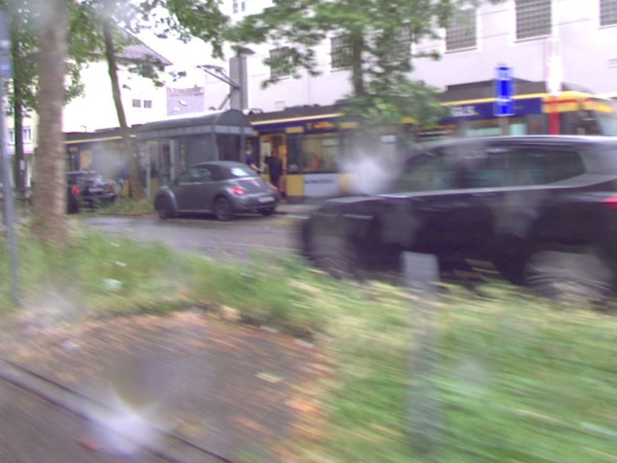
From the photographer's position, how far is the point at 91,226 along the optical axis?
295 inches

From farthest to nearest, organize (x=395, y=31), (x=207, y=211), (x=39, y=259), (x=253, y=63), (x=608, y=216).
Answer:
(x=253, y=63)
(x=207, y=211)
(x=395, y=31)
(x=39, y=259)
(x=608, y=216)

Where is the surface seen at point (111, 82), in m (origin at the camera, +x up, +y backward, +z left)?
(12.58, -55.60, 17.05)

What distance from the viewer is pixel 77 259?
7186mm

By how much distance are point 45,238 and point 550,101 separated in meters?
11.7

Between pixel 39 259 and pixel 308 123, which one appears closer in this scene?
pixel 39 259

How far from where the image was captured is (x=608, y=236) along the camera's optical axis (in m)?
5.61

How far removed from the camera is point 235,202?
52.0ft

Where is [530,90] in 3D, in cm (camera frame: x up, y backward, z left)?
(328, -1499, -531)

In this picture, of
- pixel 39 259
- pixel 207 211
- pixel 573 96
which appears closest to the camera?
pixel 39 259

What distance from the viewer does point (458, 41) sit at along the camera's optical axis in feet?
80.8

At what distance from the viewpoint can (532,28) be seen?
22726 millimetres

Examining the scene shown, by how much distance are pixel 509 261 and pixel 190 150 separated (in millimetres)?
15402

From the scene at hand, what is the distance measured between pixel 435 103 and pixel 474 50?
463 inches

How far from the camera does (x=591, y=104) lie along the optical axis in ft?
46.4

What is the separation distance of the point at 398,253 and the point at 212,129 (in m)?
13.5

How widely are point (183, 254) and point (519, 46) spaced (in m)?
19.6

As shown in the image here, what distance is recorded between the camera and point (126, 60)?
1946 centimetres

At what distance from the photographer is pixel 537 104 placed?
48.4 ft

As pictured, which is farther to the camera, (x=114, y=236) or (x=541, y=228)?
(x=114, y=236)

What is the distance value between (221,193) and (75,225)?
27.7ft

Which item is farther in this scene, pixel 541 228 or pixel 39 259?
pixel 39 259

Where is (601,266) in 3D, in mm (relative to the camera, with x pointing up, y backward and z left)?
(-297, -5726, -2620)
